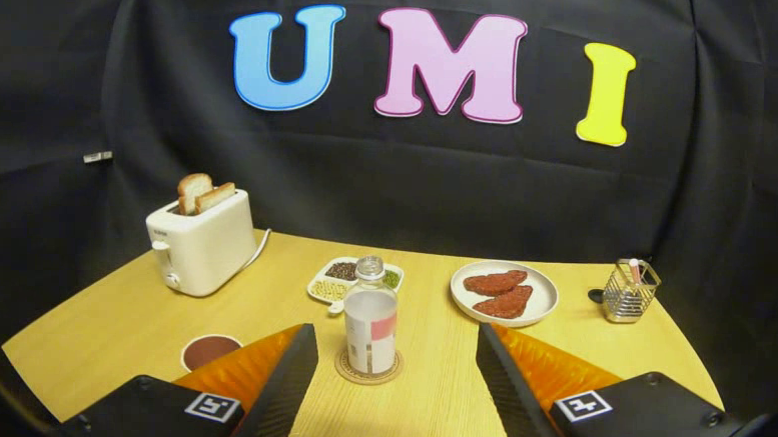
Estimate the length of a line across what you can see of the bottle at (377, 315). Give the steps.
Real size ~ 5.5 cm
Opposite edges: (344, 315), (396, 315)
Apparent size = 396 - 344 = 52 px
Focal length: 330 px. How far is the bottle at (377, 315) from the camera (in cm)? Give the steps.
Distance = focal length * real size / apparent size = 330 * 5.5 / 52 = 34.9 cm
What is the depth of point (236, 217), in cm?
58.9
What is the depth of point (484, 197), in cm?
80.1
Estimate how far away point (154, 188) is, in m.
0.873
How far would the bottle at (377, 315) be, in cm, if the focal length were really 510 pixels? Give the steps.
Distance = focal length * real size / apparent size = 510 * 5.5 / 52 = 53.9 cm
